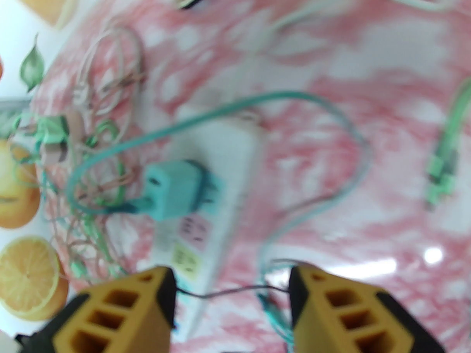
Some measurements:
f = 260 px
### Is the gripper's left side, from the camera's view, the side facing the teal plug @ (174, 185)?
(1) yes (2) no
(1)

### If this image is rotated 90 degrees clockwise, would the teal plug end up below or above the gripper?
(1) below (2) above
(2)

